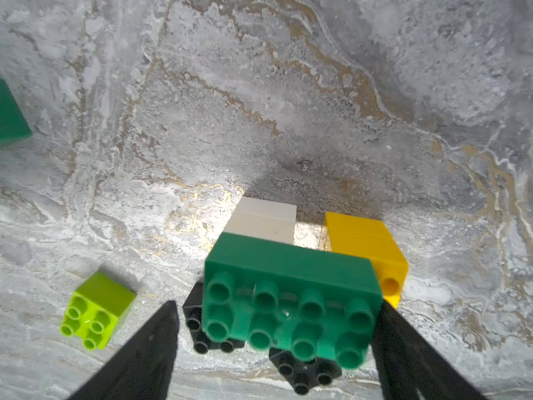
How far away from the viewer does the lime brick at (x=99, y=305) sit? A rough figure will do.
The z-distance from the camera to the lime brick at (x=99, y=305) is 15 centimeters.
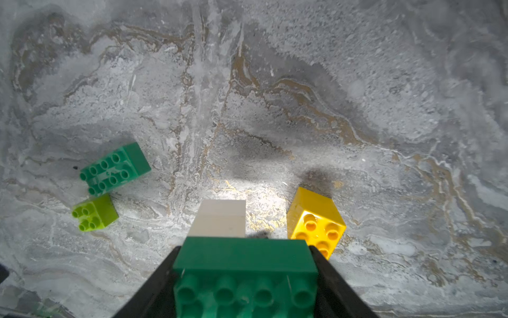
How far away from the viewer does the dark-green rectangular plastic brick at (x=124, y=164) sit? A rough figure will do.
The z-distance from the camera to the dark-green rectangular plastic brick at (x=124, y=164) is 17 centimeters.
